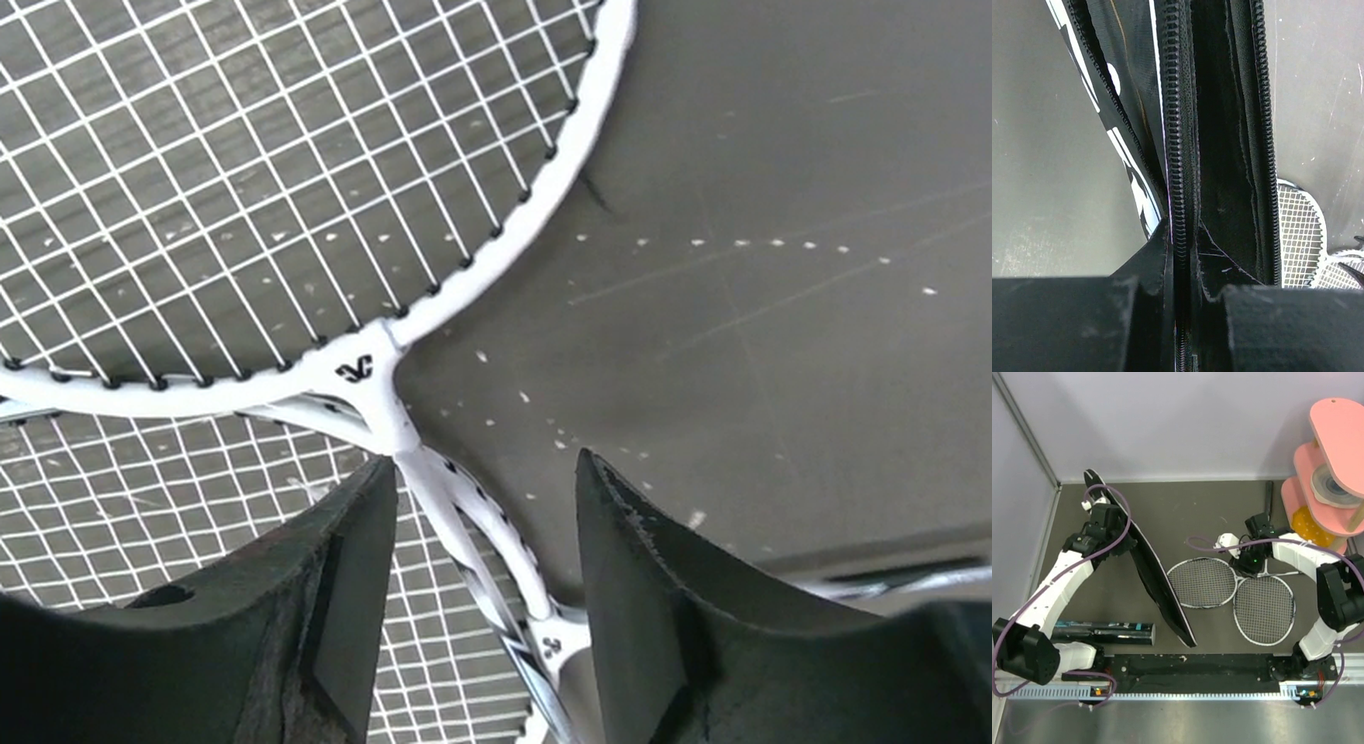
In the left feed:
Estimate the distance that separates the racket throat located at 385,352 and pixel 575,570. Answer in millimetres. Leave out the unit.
93
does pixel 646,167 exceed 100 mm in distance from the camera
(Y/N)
Y.
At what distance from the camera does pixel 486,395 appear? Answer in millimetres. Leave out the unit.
171
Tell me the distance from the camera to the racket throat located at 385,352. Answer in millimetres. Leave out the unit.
145
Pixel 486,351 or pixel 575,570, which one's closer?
pixel 486,351
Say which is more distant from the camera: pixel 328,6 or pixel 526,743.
pixel 526,743
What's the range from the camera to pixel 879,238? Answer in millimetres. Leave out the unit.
159
